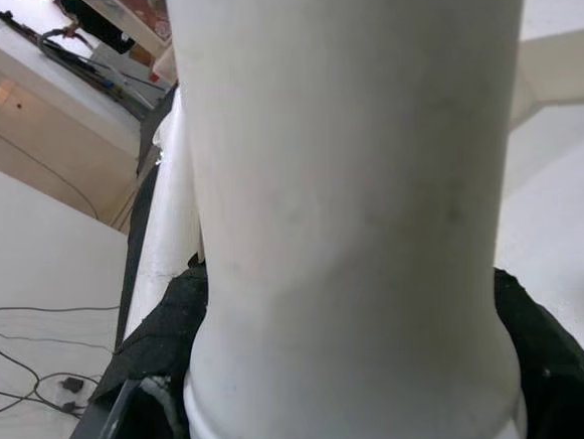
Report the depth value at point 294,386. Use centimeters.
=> 5.4 cm.
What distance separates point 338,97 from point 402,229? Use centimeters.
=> 1.9 cm.
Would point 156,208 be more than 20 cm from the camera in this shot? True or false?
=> True.
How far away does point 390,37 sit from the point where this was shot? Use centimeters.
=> 4.6 cm.
